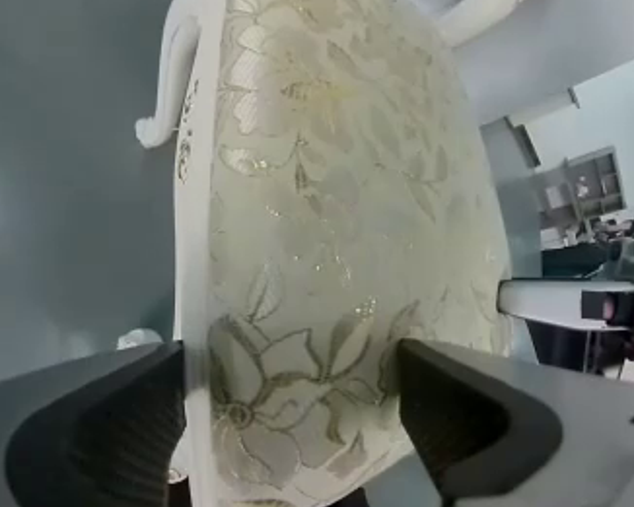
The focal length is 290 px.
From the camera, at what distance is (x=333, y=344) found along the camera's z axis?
8.6cm

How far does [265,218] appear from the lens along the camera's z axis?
3.05 inches

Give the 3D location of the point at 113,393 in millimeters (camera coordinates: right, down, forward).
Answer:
(-39, 29, 49)

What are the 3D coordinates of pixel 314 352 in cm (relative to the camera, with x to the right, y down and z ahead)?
(-0.1, 2.8, 8.2)

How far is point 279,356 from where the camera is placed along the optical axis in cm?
7.6

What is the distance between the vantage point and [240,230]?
0.241 feet

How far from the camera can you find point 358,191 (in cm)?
9.7

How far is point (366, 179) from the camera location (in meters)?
0.10

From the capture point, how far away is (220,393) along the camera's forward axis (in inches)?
2.69

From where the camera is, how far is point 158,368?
63mm

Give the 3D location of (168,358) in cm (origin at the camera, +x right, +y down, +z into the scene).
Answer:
(-3.6, 2.7, 6.7)

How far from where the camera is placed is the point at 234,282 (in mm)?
72
